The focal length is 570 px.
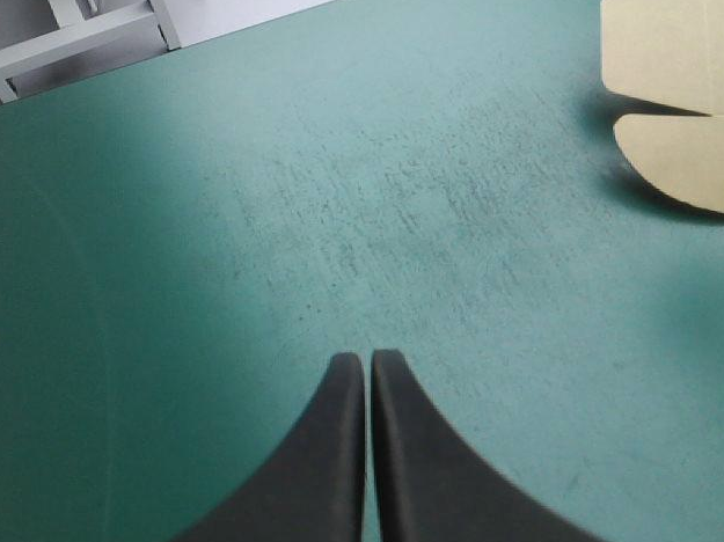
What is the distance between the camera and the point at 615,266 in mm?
507

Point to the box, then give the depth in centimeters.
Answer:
(679,167), 52.7 centimeters

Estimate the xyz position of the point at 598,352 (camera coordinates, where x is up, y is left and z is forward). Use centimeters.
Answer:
(-6.5, -18.8, 46.4)

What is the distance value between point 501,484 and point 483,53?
2.248 ft

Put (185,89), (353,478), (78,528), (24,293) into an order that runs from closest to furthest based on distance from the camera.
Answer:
(353,478)
(78,528)
(24,293)
(185,89)

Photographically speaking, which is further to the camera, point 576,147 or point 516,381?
point 576,147

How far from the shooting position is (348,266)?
529mm

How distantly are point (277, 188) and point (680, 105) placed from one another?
40.4 cm

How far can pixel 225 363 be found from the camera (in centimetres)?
48.5

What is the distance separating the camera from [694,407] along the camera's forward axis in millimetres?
436

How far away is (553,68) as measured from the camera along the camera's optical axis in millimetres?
656

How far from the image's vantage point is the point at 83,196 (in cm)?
60.3

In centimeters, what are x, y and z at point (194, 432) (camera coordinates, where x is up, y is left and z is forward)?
(-12.6, 13.1, 45.5)

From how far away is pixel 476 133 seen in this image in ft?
2.001

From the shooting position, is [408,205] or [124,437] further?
[408,205]

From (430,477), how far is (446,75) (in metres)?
0.650

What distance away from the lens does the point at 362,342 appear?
486mm

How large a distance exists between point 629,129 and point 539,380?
0.263m
